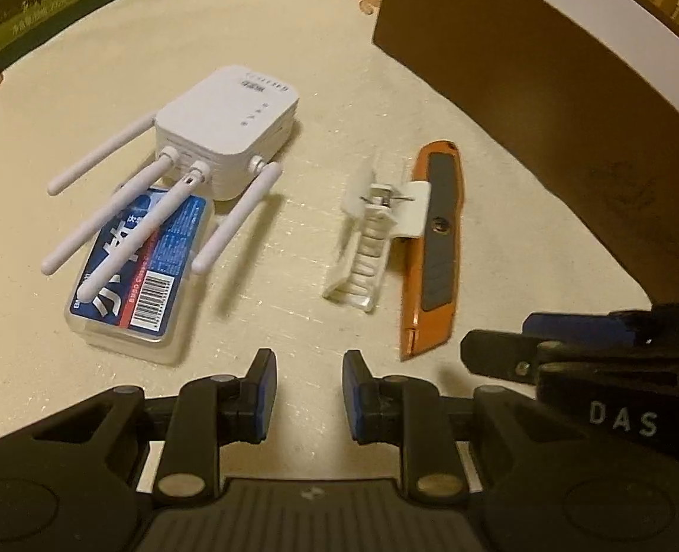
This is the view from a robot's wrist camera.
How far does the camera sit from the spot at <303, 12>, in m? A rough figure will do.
0.36 m
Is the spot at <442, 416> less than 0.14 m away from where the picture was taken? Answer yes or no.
yes
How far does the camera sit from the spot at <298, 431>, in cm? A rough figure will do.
20 cm
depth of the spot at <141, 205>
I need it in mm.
203 mm
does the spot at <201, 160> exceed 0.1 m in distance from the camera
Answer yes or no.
yes
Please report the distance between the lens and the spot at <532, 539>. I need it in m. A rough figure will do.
0.05 m
